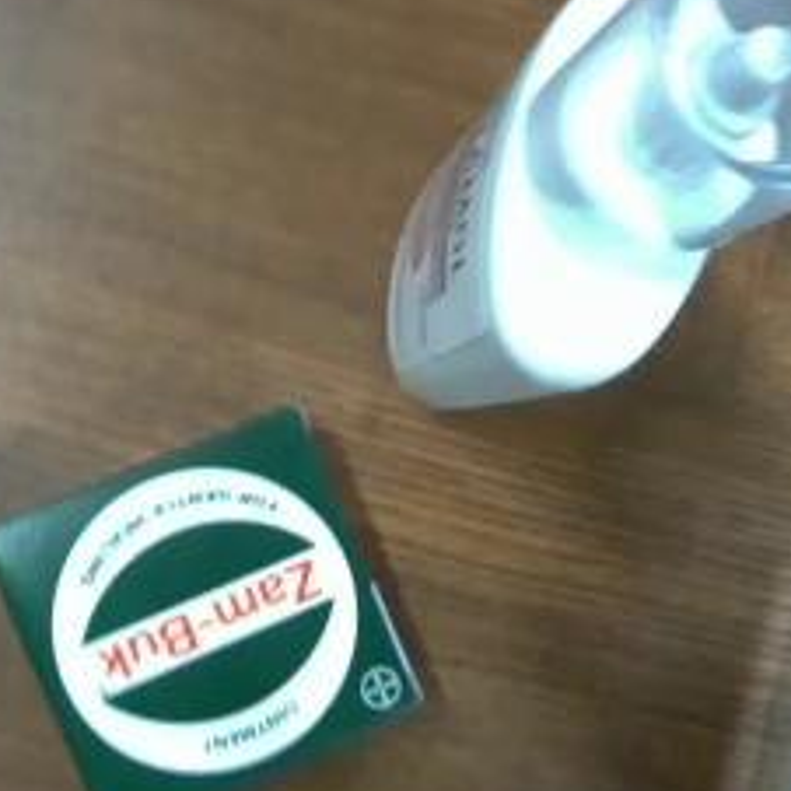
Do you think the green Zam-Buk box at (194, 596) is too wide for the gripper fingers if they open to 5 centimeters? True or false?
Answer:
True.
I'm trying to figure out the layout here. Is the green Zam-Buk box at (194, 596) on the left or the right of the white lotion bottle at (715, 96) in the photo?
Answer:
left
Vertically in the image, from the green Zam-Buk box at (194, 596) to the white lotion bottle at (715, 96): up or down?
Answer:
up
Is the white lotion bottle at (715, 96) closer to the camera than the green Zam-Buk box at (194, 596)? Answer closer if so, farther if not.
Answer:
closer
